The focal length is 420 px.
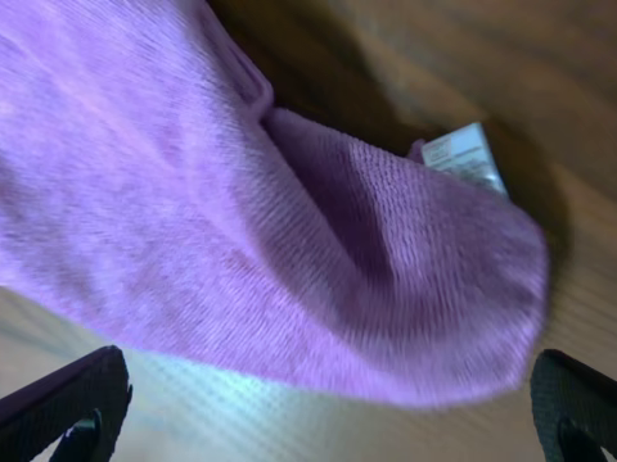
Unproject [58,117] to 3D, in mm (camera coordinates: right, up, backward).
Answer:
(-116, 53, -197)

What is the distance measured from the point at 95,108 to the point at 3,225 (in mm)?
80

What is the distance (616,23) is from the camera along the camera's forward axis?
0.427ft

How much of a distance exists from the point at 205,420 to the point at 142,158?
0.447ft

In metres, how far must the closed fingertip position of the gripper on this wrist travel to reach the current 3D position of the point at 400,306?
0.050

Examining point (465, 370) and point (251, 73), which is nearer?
point (465, 370)

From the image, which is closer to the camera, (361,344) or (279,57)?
(361,344)

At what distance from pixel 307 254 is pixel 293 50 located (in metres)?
0.086

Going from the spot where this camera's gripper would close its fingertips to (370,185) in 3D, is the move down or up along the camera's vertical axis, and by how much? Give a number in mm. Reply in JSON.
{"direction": "up", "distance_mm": 50}

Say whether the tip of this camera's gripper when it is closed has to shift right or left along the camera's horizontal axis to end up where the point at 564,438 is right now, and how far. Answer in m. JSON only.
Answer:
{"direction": "right", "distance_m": 0.046}

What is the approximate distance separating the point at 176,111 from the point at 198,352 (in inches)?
3.98

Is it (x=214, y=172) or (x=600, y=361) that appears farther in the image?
(x=600, y=361)

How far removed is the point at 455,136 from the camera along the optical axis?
0.147 meters

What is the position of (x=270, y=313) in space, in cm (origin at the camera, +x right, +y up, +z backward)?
(-1.5, -3.3, -16.9)

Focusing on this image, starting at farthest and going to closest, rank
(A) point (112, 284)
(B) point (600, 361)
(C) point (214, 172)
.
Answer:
(A) point (112, 284) → (B) point (600, 361) → (C) point (214, 172)

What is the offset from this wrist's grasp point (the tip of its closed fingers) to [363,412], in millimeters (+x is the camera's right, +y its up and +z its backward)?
(22, -49, -95)

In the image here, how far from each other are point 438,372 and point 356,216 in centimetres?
5.9

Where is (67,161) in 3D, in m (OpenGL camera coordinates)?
(-0.114, 0.033, -0.201)

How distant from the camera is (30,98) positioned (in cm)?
20.0

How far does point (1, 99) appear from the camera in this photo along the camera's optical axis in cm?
20.6

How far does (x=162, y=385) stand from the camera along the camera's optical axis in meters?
0.222

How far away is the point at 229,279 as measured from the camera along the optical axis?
17.6 centimetres

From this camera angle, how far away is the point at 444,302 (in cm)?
13.4

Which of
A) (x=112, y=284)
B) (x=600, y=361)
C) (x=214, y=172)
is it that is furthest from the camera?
(x=112, y=284)

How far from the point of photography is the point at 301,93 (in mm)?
166

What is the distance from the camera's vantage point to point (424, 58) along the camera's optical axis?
14.9 centimetres

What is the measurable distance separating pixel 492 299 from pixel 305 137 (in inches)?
3.32
